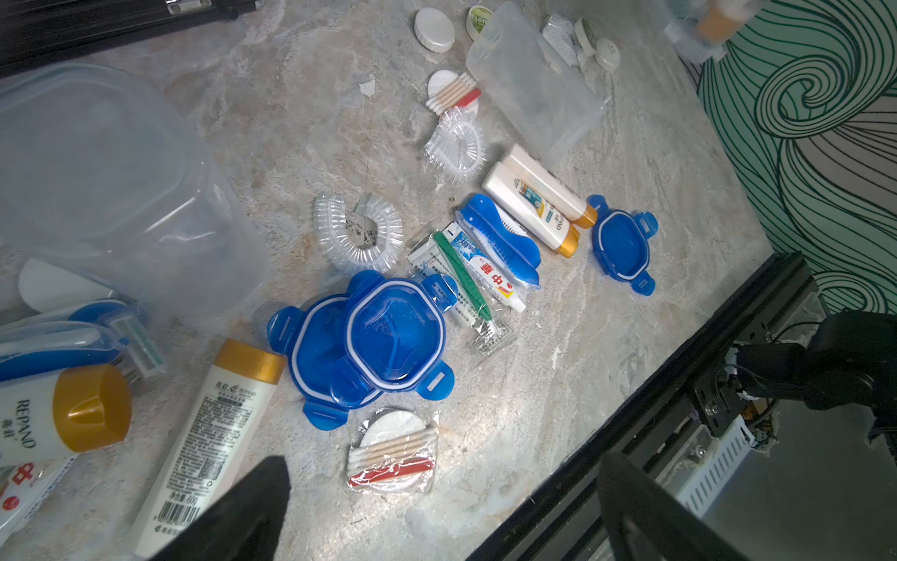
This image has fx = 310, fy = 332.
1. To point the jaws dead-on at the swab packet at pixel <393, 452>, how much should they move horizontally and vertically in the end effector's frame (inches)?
Left 1.6 in, then down 5.5 in.
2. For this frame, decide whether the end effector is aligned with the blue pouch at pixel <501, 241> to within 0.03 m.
No.
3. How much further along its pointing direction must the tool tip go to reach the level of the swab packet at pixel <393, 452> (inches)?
4.2 in.
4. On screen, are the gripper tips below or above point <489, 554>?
Above.
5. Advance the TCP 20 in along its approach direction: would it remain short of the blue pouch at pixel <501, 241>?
No.
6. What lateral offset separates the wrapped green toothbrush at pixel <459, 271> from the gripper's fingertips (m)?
Right 0.016 m.
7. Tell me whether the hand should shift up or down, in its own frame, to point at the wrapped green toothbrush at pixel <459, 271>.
Down.
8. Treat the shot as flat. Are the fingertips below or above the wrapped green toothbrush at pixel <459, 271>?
Below.
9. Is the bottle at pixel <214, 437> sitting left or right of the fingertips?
Left.
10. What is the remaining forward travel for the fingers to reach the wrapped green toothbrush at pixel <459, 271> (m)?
0.206 m.
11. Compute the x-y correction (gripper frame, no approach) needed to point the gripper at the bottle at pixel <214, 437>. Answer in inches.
Left 5.7 in, then down 3.2 in.
